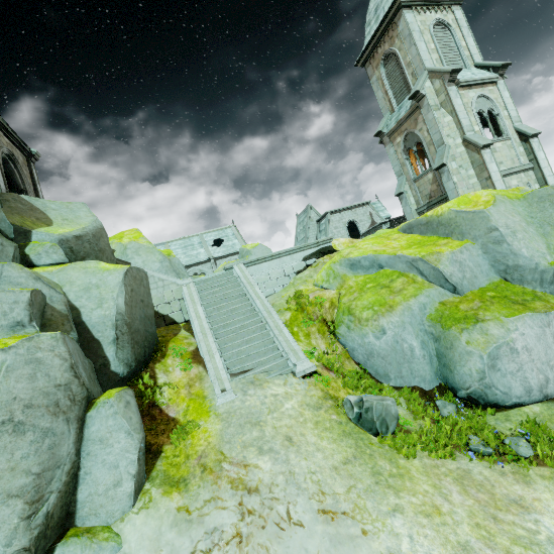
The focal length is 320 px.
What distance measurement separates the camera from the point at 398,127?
72.0ft

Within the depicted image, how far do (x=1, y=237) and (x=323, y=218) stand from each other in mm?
34843

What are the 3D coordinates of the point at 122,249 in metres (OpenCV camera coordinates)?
(-10.66, -1.91, 22.82)

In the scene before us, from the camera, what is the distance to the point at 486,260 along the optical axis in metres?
12.3

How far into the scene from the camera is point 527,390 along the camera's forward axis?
30.9 feet

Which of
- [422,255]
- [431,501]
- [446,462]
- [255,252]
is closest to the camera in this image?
[431,501]

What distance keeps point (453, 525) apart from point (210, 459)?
5.29m

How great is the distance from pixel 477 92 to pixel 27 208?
24.1 meters

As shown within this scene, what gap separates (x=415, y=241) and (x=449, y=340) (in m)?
5.86

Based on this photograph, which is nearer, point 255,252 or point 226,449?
point 226,449

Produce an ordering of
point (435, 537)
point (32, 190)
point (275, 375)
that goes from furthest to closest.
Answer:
1. point (32, 190)
2. point (275, 375)
3. point (435, 537)

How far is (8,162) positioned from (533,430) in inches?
911

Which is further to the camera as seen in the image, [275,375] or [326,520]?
[275,375]

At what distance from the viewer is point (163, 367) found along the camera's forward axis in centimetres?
1093

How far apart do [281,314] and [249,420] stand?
5618 millimetres

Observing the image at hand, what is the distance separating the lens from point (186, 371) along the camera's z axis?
10868 millimetres

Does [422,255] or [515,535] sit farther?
[422,255]

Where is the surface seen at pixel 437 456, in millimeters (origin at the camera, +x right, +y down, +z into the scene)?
(4063, 4527, 8116)

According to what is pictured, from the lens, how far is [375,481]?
7.22 m

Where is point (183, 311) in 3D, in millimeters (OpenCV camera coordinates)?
(-4203, 1534, 14802)

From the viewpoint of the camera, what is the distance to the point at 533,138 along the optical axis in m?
18.9

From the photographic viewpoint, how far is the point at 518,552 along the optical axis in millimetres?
5944

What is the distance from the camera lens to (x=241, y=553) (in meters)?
6.15
